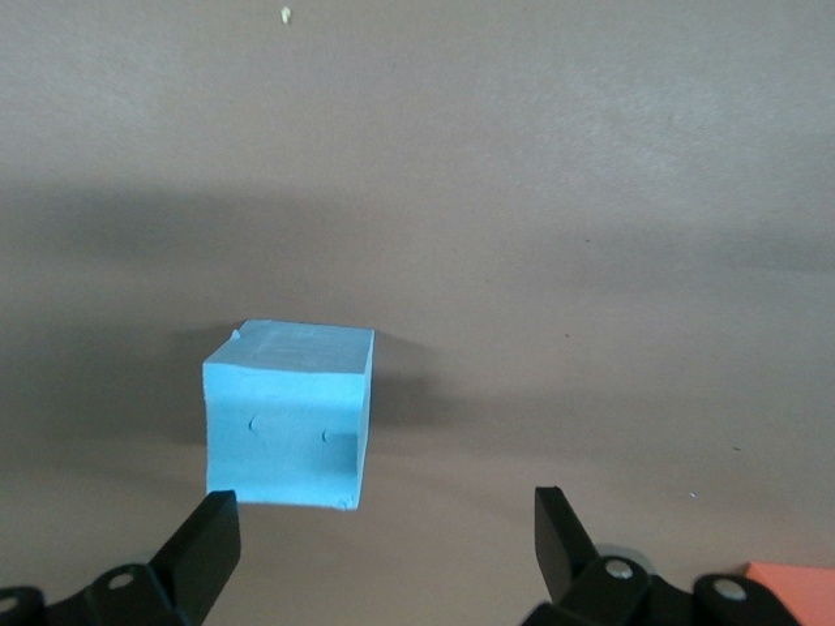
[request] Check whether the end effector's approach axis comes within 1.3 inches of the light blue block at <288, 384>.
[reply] nope
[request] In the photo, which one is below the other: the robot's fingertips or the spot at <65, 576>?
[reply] the spot at <65, 576>
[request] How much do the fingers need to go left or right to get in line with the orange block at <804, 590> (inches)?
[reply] right: 9.1 inches
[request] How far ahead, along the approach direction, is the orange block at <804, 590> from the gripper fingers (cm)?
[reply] 10.9 centimetres
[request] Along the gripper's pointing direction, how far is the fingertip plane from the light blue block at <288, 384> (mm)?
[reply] 16 millimetres
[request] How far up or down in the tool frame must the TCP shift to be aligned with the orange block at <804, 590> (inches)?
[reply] down: 4.4 inches
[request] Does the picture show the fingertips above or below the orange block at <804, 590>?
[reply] above
